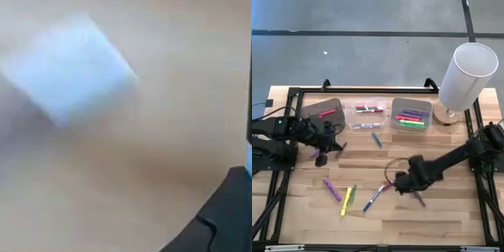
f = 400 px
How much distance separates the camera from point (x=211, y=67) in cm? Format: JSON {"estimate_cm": 12.3}
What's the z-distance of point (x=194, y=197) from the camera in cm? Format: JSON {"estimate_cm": 13.1}
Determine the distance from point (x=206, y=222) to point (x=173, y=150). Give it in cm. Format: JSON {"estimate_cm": 5.9}
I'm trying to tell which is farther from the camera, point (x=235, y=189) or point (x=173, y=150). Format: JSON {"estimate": "point (x=173, y=150)"}
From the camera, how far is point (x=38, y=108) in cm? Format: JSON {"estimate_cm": 13.6}
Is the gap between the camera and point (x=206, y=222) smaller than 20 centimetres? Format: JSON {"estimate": true}
